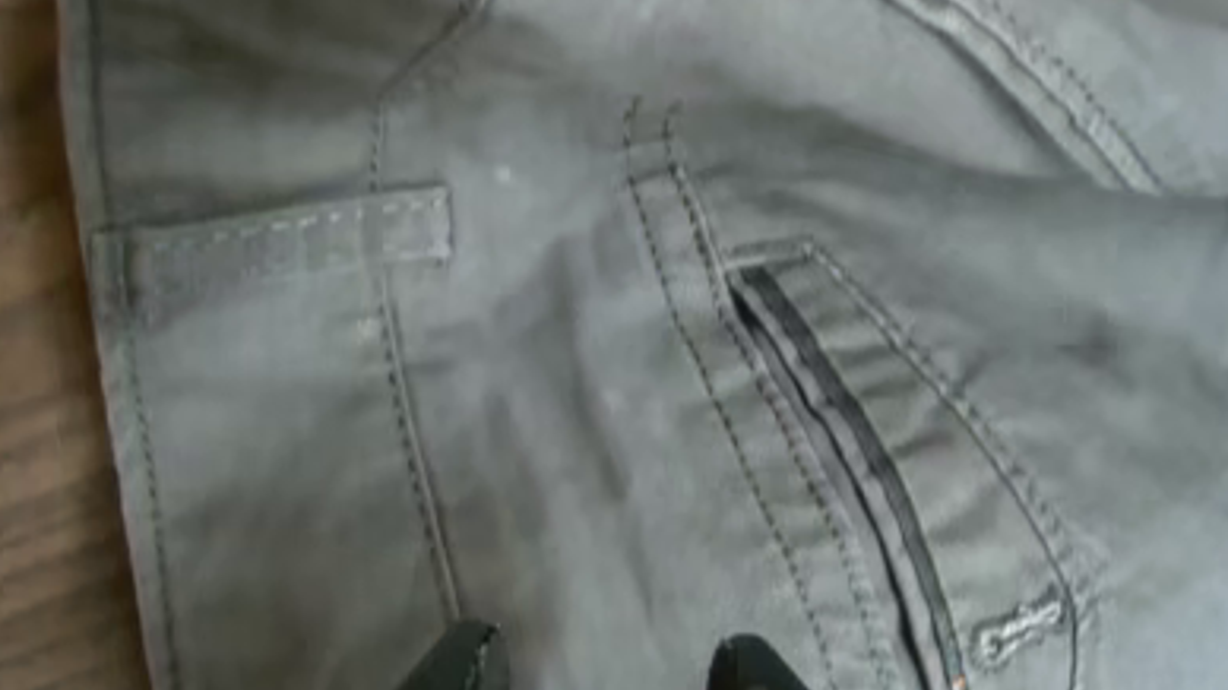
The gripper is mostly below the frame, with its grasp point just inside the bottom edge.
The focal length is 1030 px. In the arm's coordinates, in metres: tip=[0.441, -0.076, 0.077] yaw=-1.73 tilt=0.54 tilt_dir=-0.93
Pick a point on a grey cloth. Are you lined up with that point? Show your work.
Grey cloth: at (852, 175)
Where the gripper would land: (444, 502)
Offset right in the image: about 0.077 m
Offset up in the image: about 0.052 m
Image right, in the arm's axes = (cos(yaw), sin(yaw)) = (cos(-1.73), sin(-1.73)) = (-0.159, -0.987)
Image up, in the arm's axes = (-sin(yaw), cos(yaw)) = (0.987, -0.159)
Move = offset right * image right + offset up * image up = 0.077 * (-0.159, -0.987) + 0.052 * (0.987, -0.159) = (0.039, -0.084) m
Target = tip + move = (0.441, -0.076) + (0.039, -0.084) = (0.480, -0.160) m
Distance to move = sqrt(0.039^2 + (-0.084)^2) = 0.093 m
Lined up (within 0.02 m)? 0.093 >= 0.02, so no
